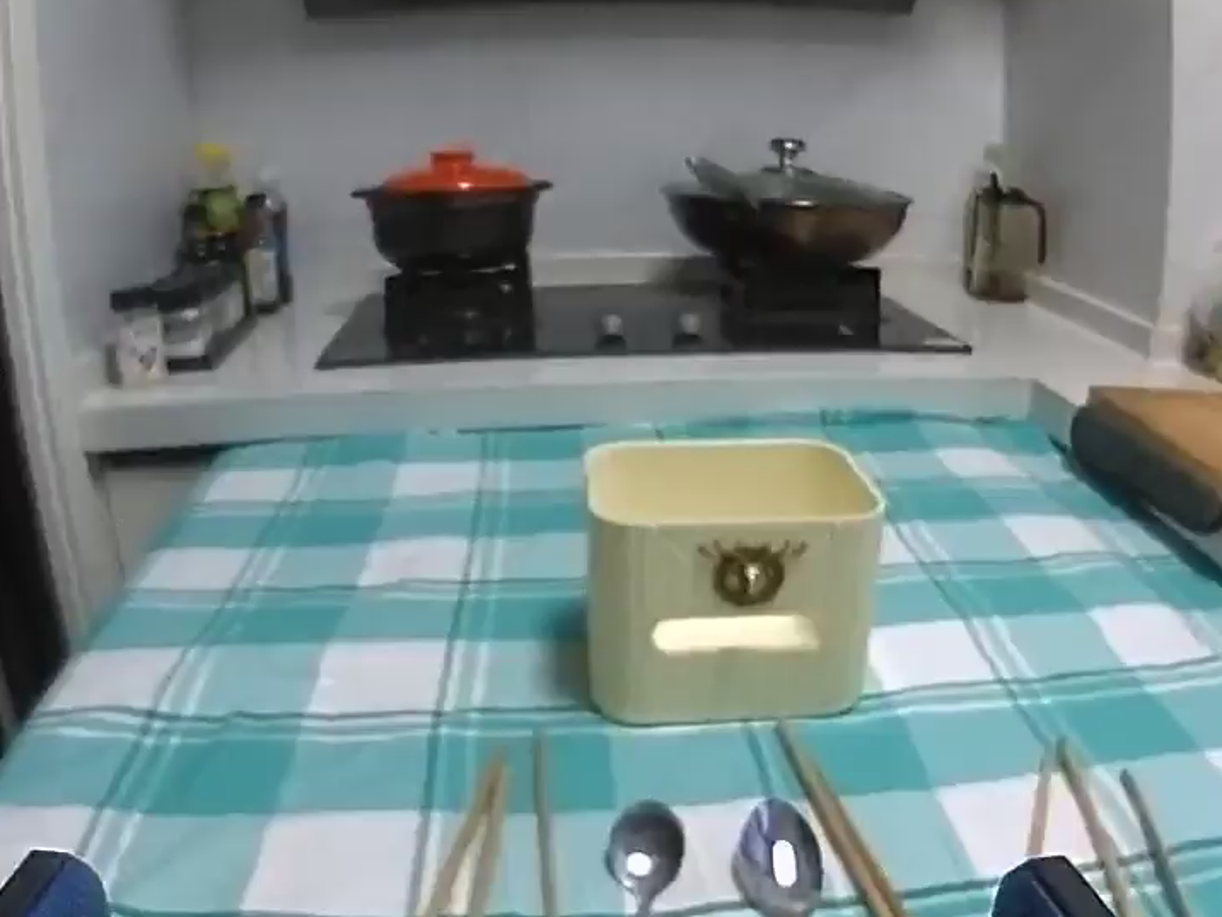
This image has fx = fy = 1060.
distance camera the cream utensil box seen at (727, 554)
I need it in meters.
Looks like 0.54 meters.
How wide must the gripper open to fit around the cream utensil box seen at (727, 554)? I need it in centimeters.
Roughly 16 centimeters.
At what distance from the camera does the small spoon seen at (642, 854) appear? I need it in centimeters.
The small spoon seen at (642, 854) sits about 47 centimeters away.
